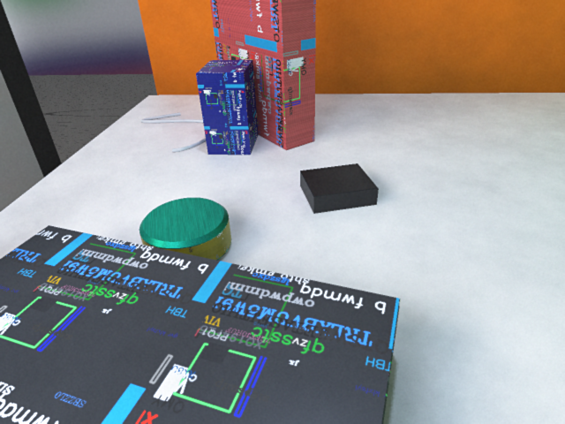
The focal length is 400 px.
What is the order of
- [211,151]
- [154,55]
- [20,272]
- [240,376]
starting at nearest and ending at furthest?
[240,376]
[20,272]
[211,151]
[154,55]

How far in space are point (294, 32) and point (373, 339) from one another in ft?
1.36

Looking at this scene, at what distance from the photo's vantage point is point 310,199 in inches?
17.74

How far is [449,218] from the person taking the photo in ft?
1.40

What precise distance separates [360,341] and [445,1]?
2.523 ft

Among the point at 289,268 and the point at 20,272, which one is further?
the point at 289,268

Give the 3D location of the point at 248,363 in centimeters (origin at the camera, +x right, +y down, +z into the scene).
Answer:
(-1.9, 8.4, 22.1)

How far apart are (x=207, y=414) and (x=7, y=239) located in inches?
13.72

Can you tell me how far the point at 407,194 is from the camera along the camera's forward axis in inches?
18.56

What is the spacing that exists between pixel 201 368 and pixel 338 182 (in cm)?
28.7

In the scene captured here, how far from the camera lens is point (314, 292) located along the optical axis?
266mm

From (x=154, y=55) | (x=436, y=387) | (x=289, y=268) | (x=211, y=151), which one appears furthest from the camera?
(x=154, y=55)

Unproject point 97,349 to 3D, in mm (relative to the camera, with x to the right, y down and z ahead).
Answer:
(-108, 81, 233)

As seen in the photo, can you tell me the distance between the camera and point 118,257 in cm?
30.5

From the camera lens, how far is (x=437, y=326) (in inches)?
12.03

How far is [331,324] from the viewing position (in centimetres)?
24.2

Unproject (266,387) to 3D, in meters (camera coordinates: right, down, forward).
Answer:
(-0.009, 0.092, 0.209)

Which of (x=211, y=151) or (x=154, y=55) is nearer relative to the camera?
(x=211, y=151)

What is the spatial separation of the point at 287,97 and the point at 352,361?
16.12 inches

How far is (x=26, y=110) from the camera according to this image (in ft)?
6.39

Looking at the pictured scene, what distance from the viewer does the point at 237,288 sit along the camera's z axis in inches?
10.70

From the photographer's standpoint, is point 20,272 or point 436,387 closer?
point 436,387

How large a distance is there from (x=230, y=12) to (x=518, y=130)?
478 millimetres
